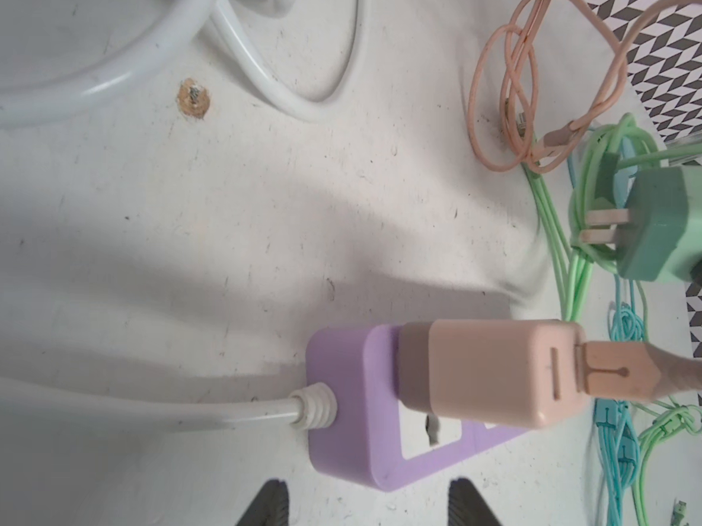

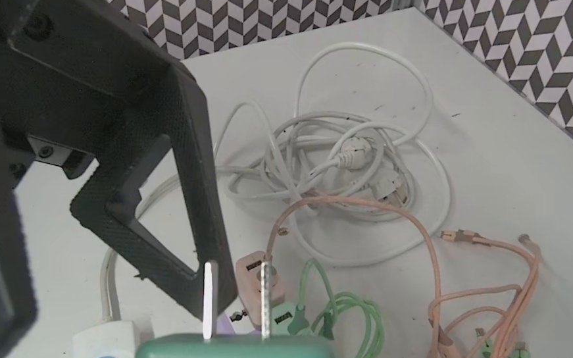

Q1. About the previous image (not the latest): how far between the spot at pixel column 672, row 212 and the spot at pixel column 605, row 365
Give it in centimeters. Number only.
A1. 7.2

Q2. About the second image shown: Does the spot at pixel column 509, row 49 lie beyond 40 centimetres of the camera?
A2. Yes

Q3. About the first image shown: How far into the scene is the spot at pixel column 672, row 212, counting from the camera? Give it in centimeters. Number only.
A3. 14.3

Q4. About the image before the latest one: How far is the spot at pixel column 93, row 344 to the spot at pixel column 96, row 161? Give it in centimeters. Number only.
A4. 4.6

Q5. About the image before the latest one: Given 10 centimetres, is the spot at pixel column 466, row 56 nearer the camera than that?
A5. No

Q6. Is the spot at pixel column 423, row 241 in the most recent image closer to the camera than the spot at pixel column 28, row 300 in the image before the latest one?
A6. No

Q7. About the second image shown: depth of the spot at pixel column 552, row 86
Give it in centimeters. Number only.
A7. 63.1

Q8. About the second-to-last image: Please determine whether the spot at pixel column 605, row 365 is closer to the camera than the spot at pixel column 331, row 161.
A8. Yes

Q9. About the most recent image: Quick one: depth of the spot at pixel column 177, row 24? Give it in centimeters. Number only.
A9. 67.6

